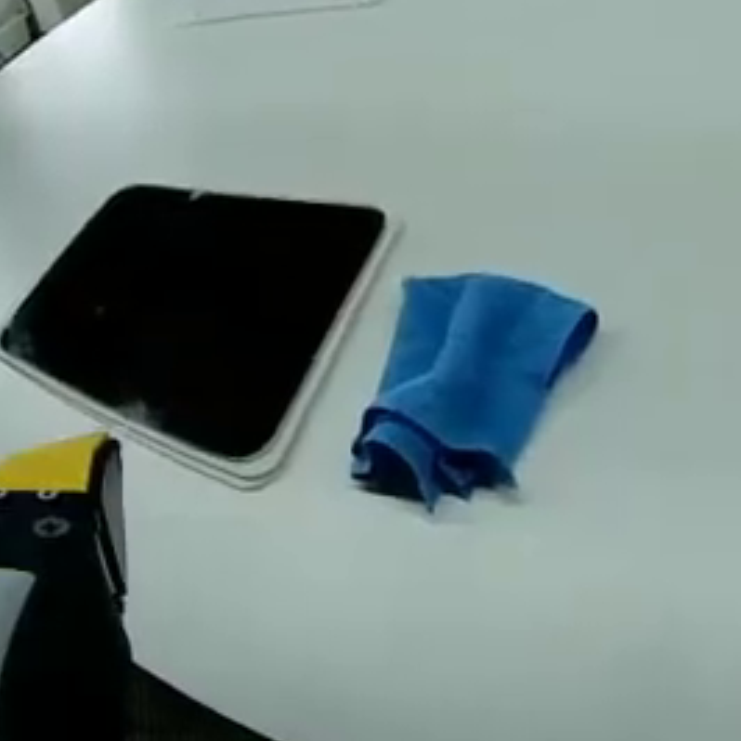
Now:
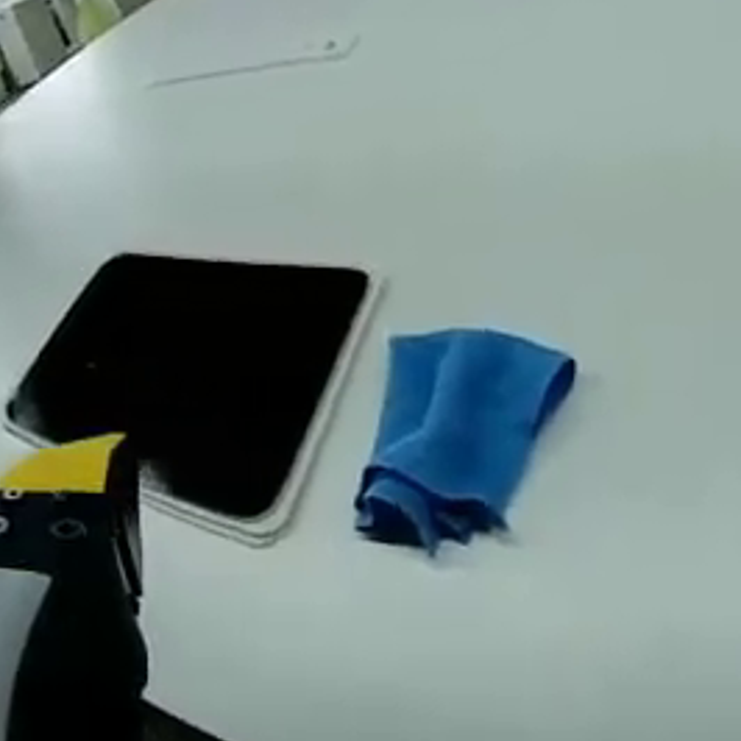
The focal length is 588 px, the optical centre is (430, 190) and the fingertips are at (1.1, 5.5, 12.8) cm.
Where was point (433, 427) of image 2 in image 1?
[443, 372]
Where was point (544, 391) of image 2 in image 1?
[563, 342]
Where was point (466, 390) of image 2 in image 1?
[480, 337]
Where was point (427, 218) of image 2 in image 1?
[449, 163]
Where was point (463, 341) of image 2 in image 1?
[480, 287]
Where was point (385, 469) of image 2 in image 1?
[389, 411]
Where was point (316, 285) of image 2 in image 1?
[329, 222]
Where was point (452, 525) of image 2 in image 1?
[455, 478]
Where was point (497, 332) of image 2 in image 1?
[516, 280]
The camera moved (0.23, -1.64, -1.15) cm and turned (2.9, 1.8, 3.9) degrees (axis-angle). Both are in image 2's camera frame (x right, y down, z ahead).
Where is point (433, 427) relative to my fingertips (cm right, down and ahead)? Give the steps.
In image 1: (443, 372)
Lens distortion: too large to triangulate
Depth by eye ≈ 22.3 cm
Right of the camera ≈ 0.1 cm
Down from the camera ≈ 9.5 cm
Offset = (right, down, depth) - fingertips = (0.1, 9.5, 22.3) - (1.1, 5.5, 12.8) = (-1.0, 4.0, 9.5) cm
Between the fingers? no
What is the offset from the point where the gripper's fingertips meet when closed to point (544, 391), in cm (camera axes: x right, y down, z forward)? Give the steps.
In image 1: (563, 342)
Lens distortion: too large to triangulate
Depth by eye ≈ 24.1 cm
Right of the camera ≈ 5.0 cm
Down from the camera ≈ 8.7 cm
Offset = (right, down, depth) - fingertips = (5.0, 8.7, 24.1) - (1.1, 5.5, 12.8) = (3.9, 3.2, 11.3) cm
Between the fingers? no
